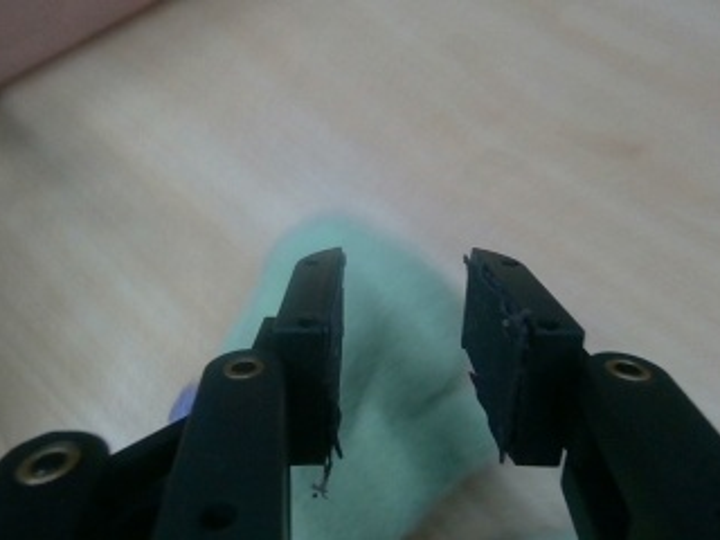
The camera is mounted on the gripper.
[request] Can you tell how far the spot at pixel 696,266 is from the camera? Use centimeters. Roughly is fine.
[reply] About 17 cm.
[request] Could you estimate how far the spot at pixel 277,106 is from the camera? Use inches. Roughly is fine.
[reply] About 8 in.
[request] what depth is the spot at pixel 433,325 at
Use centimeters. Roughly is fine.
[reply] About 13 cm.
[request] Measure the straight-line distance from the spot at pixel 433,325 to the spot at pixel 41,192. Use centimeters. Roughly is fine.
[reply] About 16 cm.
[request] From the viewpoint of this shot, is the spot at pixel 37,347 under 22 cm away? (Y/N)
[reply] Y.
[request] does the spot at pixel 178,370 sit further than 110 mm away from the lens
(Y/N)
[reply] Y.
